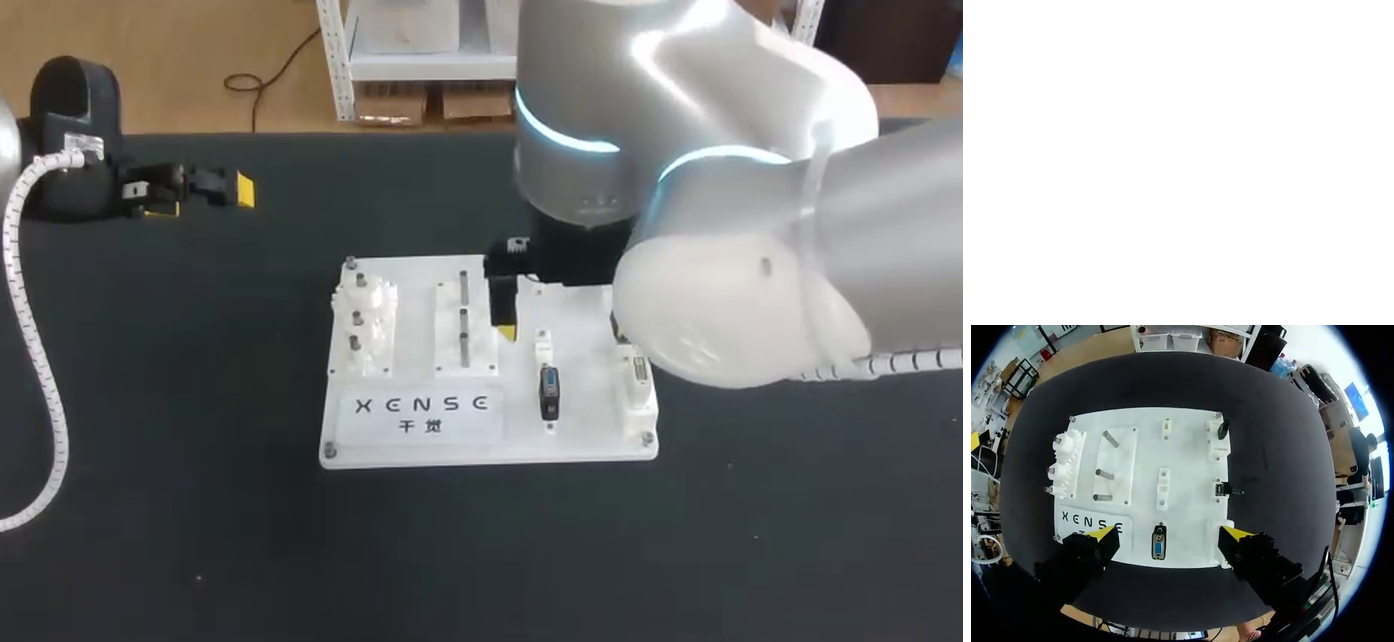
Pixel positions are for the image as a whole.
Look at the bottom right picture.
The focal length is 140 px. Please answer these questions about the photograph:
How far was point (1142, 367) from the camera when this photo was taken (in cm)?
23.8

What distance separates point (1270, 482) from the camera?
8.16 inches

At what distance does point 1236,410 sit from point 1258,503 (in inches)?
6.90

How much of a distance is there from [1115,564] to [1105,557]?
14.3 cm

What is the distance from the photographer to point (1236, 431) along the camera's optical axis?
0.717ft

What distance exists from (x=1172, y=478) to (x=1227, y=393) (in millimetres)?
207

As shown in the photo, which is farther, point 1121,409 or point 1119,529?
point 1121,409

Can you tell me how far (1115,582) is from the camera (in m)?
0.175

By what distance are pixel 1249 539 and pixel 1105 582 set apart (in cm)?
24.6

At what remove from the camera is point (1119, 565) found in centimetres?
17.9

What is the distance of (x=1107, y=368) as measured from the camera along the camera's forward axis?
0.781 feet

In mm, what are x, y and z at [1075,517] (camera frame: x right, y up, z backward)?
(-161, -61, -181)

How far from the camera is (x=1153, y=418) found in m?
0.209

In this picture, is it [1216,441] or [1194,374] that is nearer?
[1216,441]

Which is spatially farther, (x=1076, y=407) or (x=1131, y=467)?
(x=1076, y=407)

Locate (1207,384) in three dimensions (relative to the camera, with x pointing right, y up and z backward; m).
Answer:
(0.068, 0.195, -0.233)

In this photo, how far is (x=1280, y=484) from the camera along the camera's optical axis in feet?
0.680
